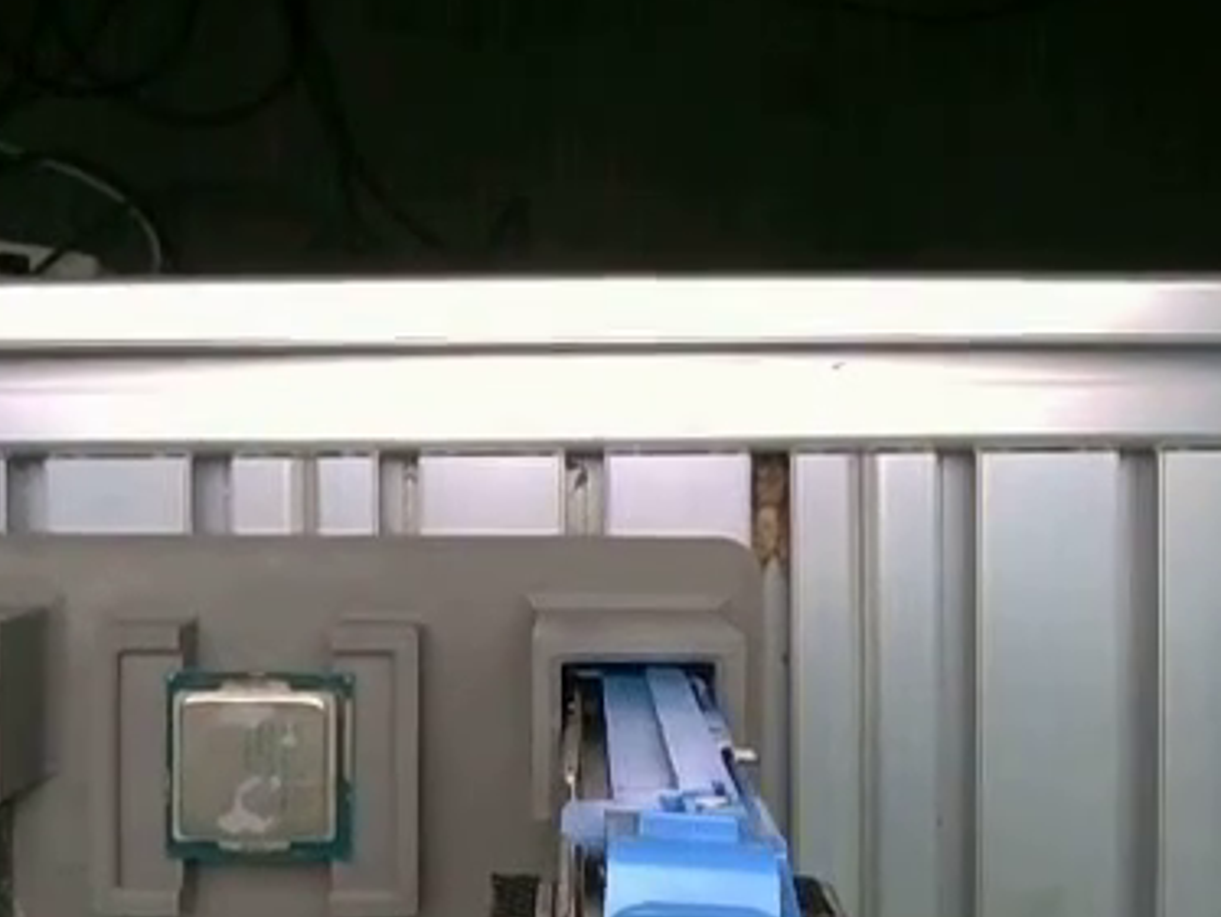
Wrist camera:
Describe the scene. A square chip with a metal top and green edges sits in a grey holder, with a blue mechanical part in a slot to its right. Behind and beside the holder are grooved silver metal panels and bright horizontal rails. The background at the top is dark, with some cables on the left.
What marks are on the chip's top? Pale, irregular smudges
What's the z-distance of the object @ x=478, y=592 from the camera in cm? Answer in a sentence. The distance from the camera to the object @ x=478, y=592 is 27 centimeters.
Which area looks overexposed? The horizontal metal rails
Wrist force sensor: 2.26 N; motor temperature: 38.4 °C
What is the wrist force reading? The wrist force reading is 2.26 N.
